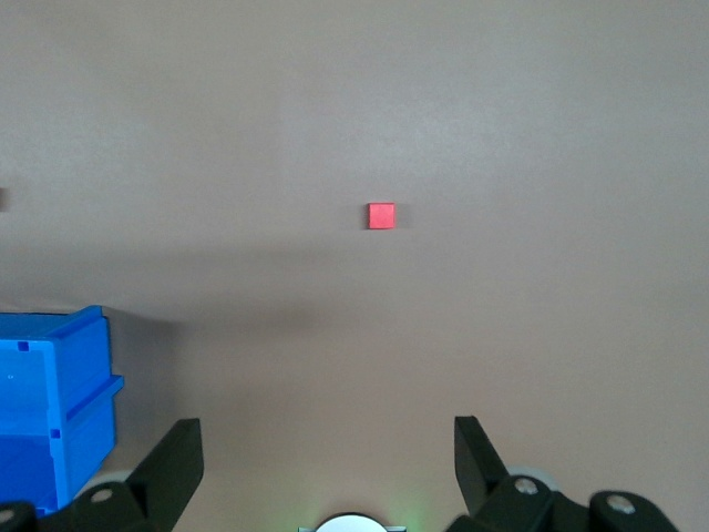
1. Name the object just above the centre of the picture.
It is a small cube.
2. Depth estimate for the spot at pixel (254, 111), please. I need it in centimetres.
60.6 cm
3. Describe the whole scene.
A small red cube sits on a plain grey-beige surface, with a blue plastic bin at the lower left. Two black gripper fingers reach in from the bottom corners, and a white rounded object is partly visible between them at the bottom edge.
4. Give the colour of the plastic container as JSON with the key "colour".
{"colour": "blue"}
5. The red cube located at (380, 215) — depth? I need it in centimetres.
60.8 cm
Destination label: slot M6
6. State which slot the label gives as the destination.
Slot M6
